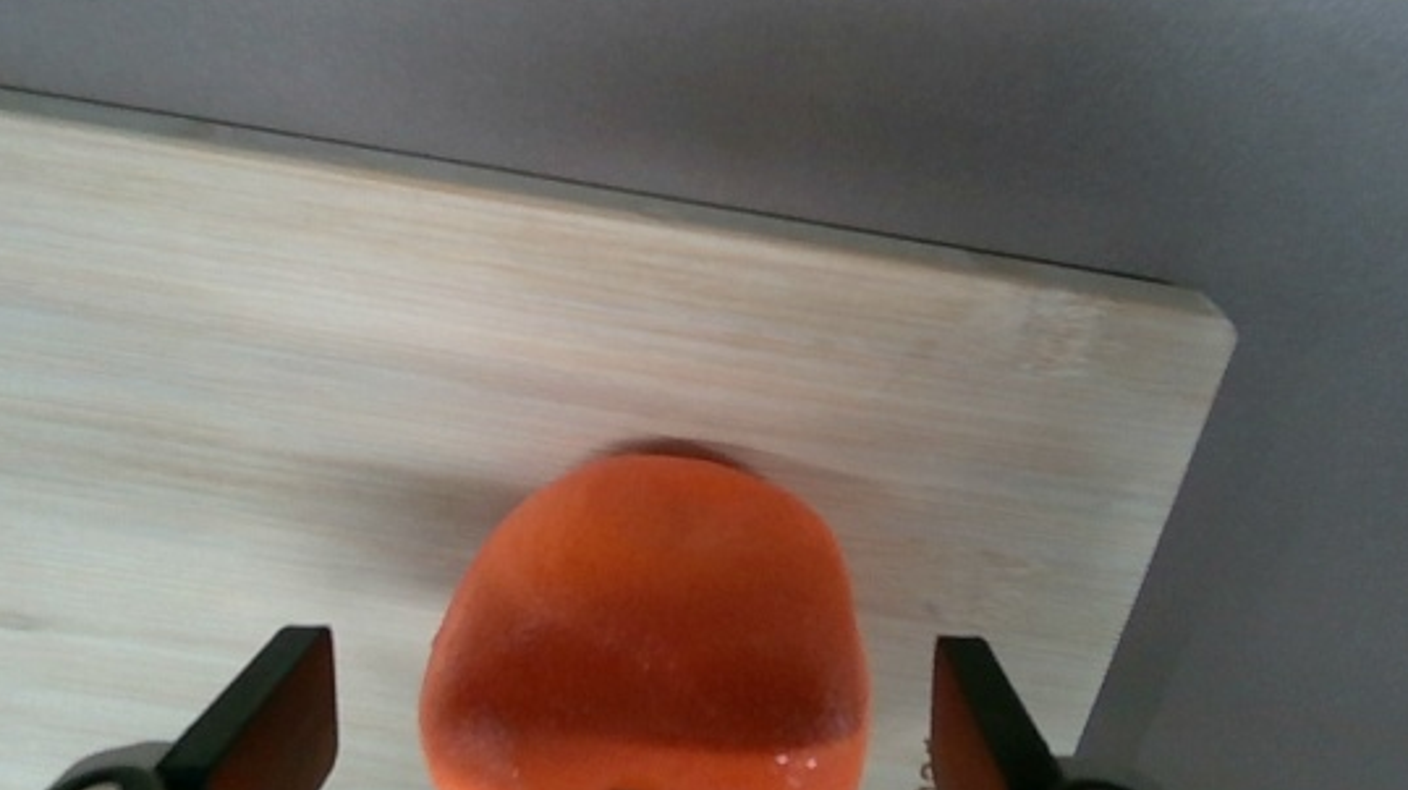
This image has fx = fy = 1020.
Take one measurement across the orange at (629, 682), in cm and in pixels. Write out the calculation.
True size ≈ 7.0 cm
Edge pixels: (422, 682), (870, 682)
Apparent size = 870 - 422 = 448 px
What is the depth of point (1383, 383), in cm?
19.6
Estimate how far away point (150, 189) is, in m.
0.17
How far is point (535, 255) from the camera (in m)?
0.17
